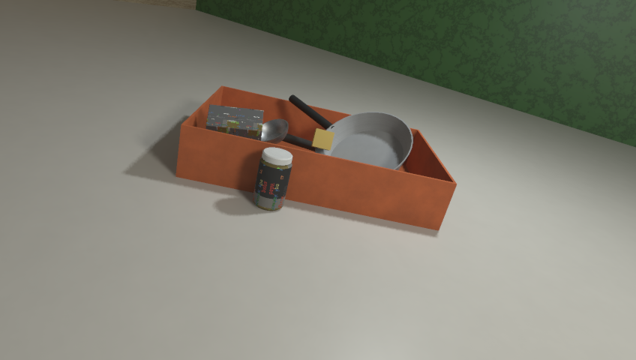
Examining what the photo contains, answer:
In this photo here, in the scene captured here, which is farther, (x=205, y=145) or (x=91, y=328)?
(x=205, y=145)

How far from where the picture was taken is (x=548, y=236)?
1099 mm

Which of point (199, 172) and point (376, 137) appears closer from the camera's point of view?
point (199, 172)

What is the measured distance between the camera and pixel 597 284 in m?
0.924

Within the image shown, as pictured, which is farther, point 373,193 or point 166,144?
point 166,144

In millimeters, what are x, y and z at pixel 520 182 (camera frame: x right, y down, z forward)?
(687, 9, 1463)

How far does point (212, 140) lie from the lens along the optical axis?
0.904m

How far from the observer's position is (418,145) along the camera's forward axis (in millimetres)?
1263

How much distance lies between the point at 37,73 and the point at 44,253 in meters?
0.989

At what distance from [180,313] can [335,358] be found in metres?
0.217

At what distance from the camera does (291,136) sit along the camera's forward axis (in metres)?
1.207

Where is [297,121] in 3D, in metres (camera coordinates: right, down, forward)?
(-0.062, -0.174, 1.293)

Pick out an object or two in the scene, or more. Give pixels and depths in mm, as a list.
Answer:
- block [322,139]: 1027 mm
- bowl [274,130]: 1105 mm
- pan [365,136]: 1120 mm
- box [235,121]: 962 mm

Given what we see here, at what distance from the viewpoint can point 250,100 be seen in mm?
1268

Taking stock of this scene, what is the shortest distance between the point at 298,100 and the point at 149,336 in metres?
0.785

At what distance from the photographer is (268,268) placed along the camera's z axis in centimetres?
71.7

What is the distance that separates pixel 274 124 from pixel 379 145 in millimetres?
274

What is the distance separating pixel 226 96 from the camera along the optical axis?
1.263 metres
